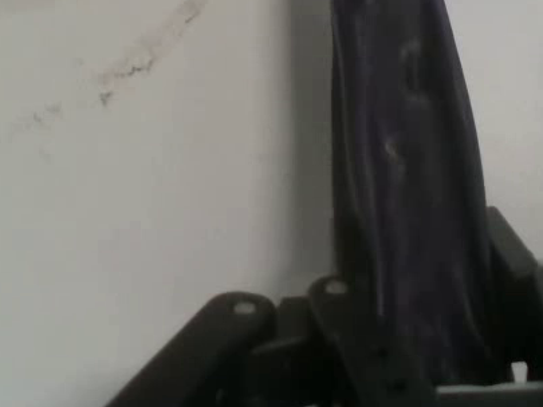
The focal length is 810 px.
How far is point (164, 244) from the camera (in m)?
0.240
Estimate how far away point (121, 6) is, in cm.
25.6
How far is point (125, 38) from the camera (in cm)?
25.4
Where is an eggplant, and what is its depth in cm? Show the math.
Pixel: (410, 214)
Edge pixels: (333, 99), (463, 83)
Apparent span = √((463 - 333)² + (99 - 83)²) = 131 px
Real span ≈ 2.7 cm
Depth = focal length · real span / apparent span = 810 · 2.7 / 131 = 16.7 cm
